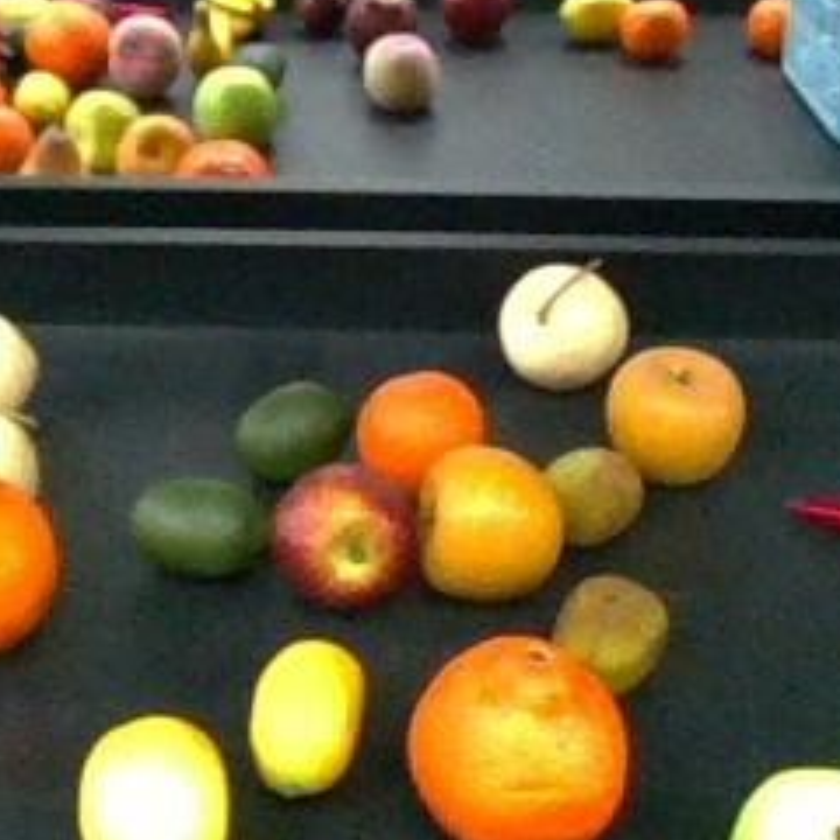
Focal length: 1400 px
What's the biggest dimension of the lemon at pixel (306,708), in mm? 71 millimetres.
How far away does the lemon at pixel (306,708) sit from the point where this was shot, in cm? 64.2 centimetres.
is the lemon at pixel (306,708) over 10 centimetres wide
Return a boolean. False
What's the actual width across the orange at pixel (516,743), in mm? 99 millimetres.
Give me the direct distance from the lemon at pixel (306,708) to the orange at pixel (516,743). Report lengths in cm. 10.6 centimetres.
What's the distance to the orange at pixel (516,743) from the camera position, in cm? 58.8 centimetres.
